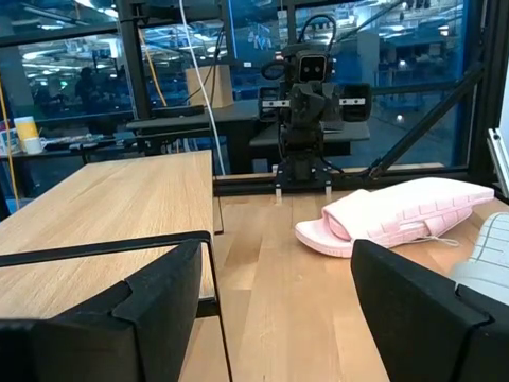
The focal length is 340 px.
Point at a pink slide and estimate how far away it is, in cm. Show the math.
Pixel: (404, 212)
Edges: (297, 237), (492, 191)
Apparent size = sqrt((492 - 297)^2 + (237 - 191)^2) = 200 px
Actual size: about 29.9 cm
Distance = focal length * actual size / apparent size = 340 * 29.9 / 200 = 50.8 cm
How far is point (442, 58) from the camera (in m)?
2.892
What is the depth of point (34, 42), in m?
3.079
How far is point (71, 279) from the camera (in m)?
0.208
